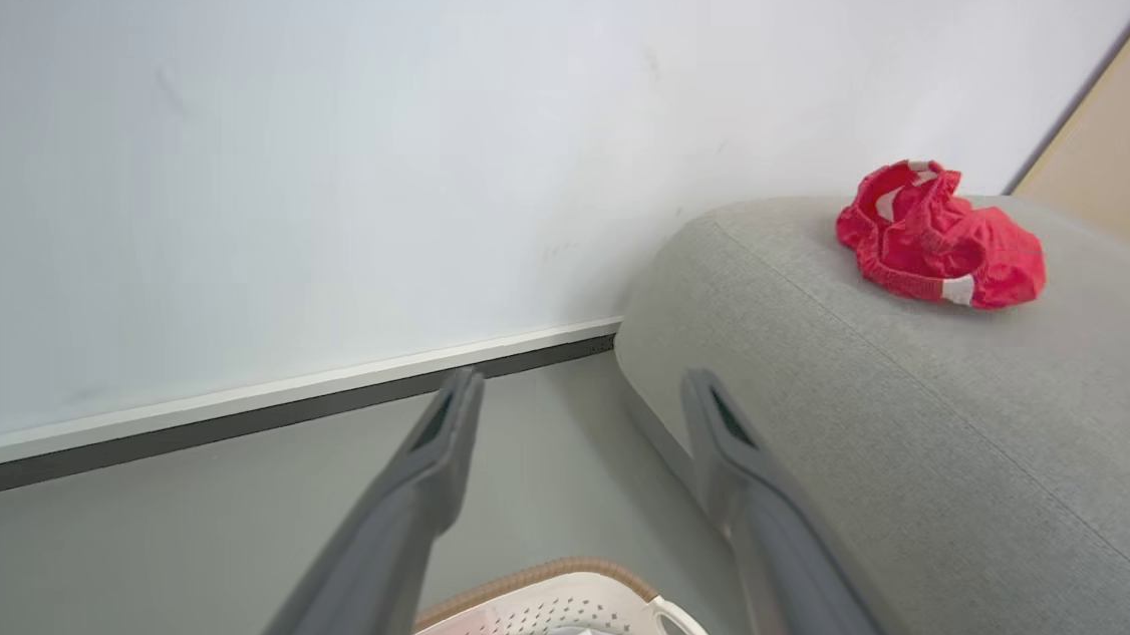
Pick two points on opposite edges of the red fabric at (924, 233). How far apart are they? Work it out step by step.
Real size ≈ 16.5 cm
Edge pixels: (859, 189), (1024, 302)
Apparent size = sqrt((1024 - 859)^2 + (302 - 189)^2) = 200 px
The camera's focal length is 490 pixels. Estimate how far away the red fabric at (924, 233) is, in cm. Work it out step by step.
Depth = focal length * real size / apparent size = 490 * 16.5 / 200 = 40.4 cm
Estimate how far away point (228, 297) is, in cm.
45.7
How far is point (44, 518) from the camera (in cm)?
44.2
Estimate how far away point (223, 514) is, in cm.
49.1
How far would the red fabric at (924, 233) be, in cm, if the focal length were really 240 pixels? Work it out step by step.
Depth = focal length * real size / apparent size = 240 * 16.5 / 200 = 19.8 cm
